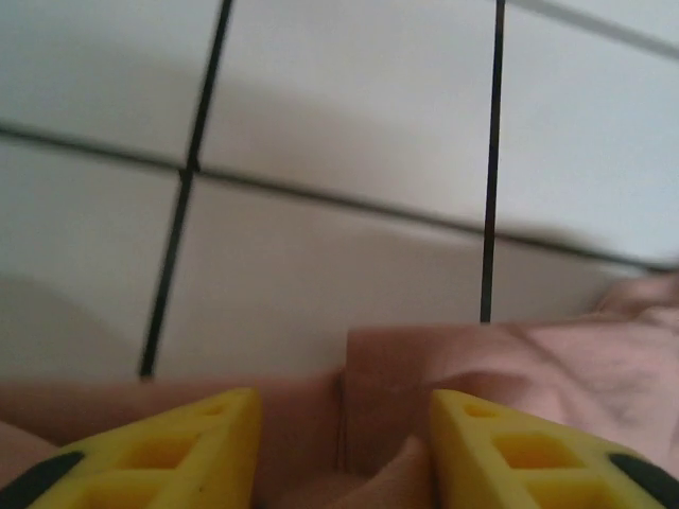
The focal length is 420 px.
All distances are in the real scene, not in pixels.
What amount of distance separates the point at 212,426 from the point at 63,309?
6.3cm

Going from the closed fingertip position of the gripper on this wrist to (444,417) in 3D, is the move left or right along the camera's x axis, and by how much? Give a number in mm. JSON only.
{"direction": "right", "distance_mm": 19}

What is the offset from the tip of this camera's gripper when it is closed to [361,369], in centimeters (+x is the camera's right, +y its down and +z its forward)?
(0.5, -0.4, 1.7)

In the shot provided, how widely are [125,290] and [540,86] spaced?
16.2 centimetres

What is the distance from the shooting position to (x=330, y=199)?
13.2cm

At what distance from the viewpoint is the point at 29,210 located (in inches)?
4.36

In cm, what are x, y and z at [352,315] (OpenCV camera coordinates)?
(0.5, 1.8, 12.7)

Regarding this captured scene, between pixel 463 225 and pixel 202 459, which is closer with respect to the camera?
pixel 202 459

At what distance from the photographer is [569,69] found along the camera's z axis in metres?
0.166

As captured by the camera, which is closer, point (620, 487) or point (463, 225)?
point (620, 487)

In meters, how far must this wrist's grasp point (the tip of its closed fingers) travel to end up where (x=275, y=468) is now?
0.033

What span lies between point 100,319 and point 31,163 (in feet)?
0.154

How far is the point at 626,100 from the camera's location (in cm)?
17.0

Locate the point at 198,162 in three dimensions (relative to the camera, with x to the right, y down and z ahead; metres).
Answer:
(-0.041, -0.028, 0.124)

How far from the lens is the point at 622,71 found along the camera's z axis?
173 millimetres

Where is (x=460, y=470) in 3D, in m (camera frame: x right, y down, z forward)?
(0.020, 0.035, 0.069)

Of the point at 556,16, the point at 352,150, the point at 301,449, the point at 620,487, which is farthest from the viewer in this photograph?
the point at 556,16

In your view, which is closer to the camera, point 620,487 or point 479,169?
point 620,487

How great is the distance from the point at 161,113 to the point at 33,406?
85 mm

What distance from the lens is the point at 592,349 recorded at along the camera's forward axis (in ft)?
0.392

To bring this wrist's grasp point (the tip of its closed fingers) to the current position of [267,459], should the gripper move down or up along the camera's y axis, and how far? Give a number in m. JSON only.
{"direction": "down", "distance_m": 0.019}

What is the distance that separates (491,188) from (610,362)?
0.066m

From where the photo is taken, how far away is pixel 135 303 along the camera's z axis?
113mm

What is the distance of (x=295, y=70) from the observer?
137 mm

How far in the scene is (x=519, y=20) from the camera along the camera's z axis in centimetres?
16.4

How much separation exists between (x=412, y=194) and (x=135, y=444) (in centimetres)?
10.5

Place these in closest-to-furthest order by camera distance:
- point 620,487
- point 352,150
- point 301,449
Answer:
1. point 620,487
2. point 301,449
3. point 352,150
